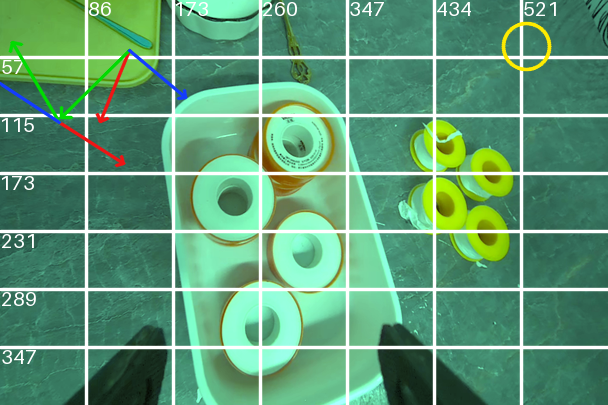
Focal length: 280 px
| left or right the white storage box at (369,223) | Right |
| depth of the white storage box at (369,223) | 0.245 metres |
